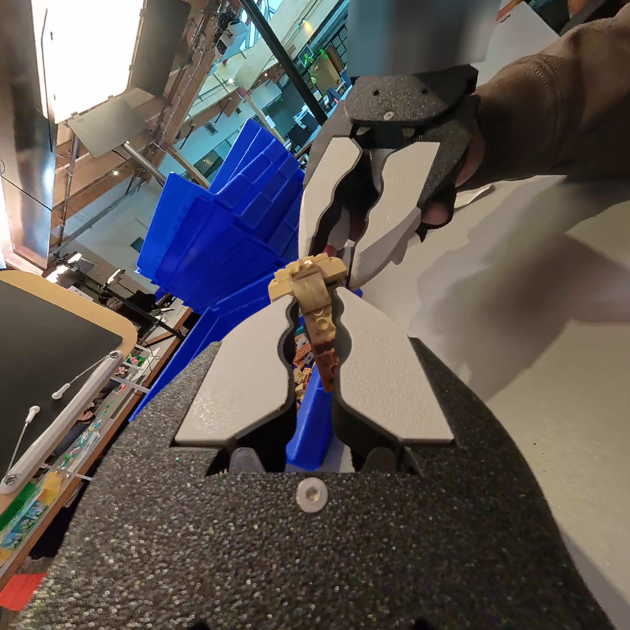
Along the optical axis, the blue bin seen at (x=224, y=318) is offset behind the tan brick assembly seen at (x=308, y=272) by 0.353 m.
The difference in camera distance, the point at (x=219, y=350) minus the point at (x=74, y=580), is 0.048 m.
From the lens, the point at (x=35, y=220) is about 3.899 m away.
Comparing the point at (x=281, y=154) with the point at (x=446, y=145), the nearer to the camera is the point at (x=446, y=145).
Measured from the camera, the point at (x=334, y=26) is 4.985 m away.
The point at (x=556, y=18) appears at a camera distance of 1.107 m.
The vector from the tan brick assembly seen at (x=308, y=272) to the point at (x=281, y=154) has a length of 0.398 m.
